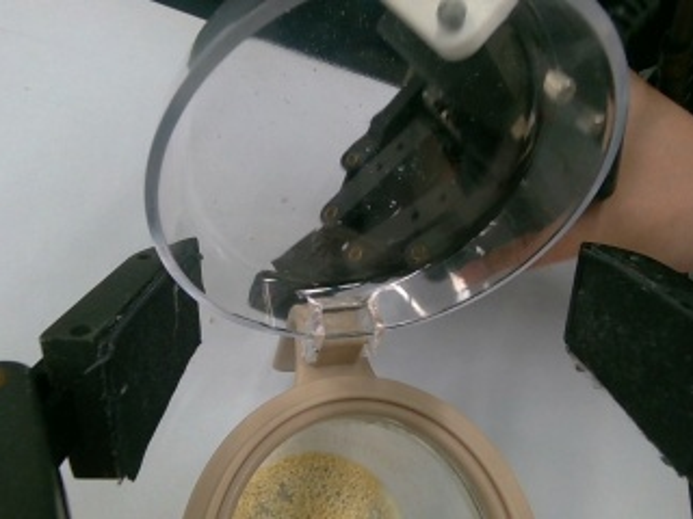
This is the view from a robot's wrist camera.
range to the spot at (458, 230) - 104 millimeters.
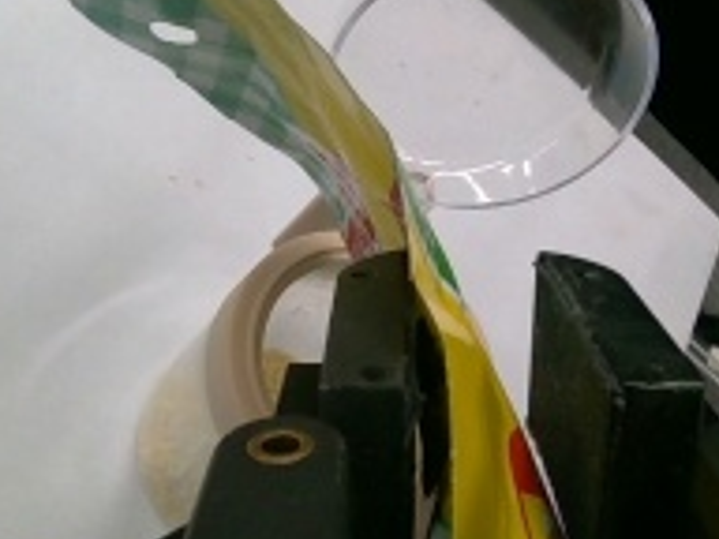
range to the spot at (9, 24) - 315 millimeters.
